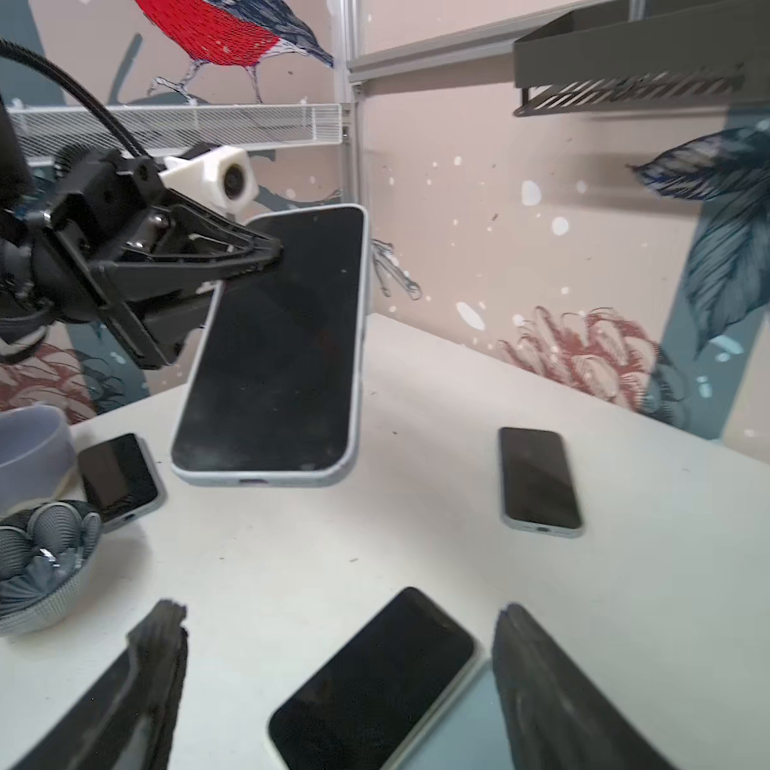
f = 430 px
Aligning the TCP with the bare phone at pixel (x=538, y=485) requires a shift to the right.
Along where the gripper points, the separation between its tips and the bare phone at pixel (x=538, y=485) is 11.4 inches.
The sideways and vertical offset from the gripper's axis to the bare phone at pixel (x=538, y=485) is 8.1 inches to the right and 8.1 inches down.
